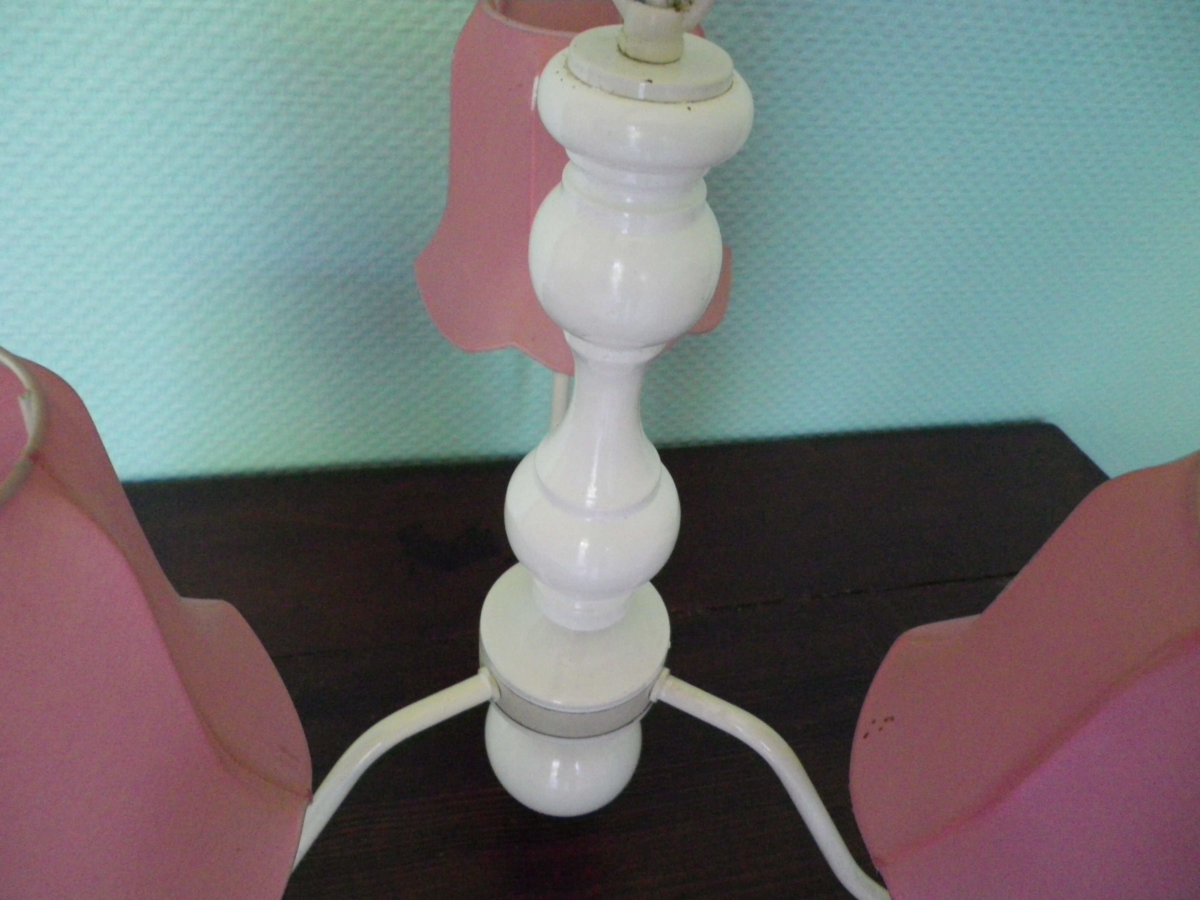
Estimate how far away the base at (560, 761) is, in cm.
38.4
